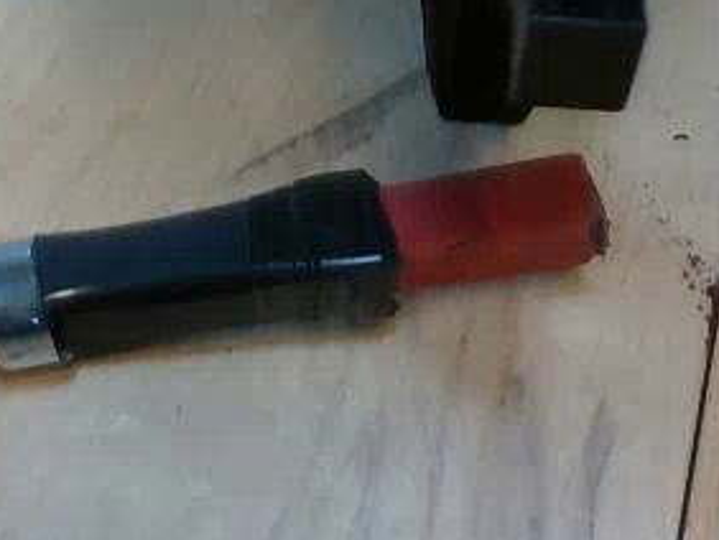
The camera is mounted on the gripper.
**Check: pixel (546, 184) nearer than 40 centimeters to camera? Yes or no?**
yes

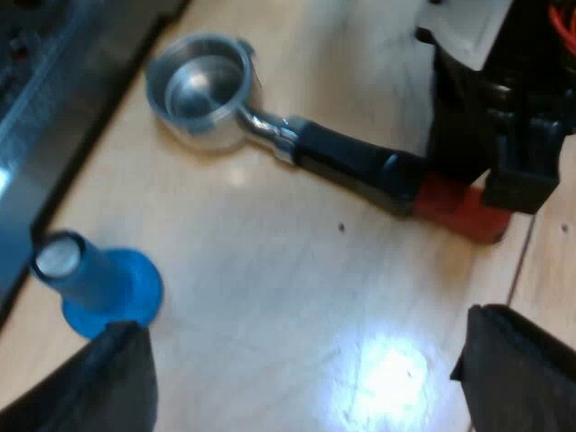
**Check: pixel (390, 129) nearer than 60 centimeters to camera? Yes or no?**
yes

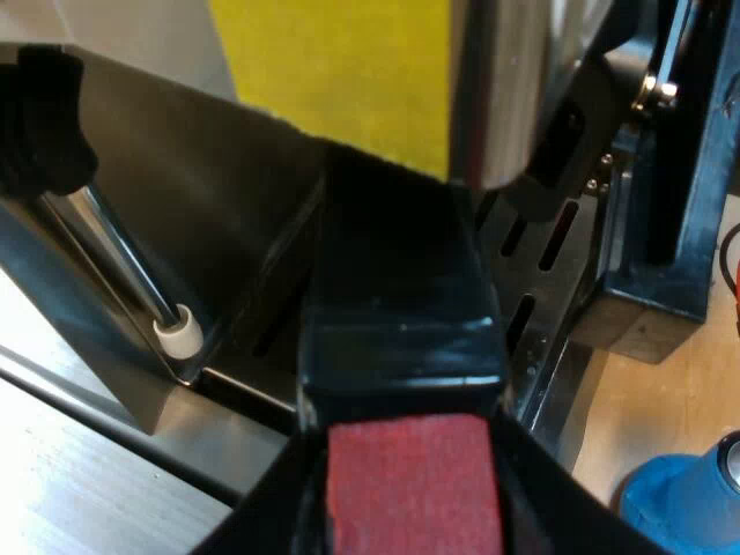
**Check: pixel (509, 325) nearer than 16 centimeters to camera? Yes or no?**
no

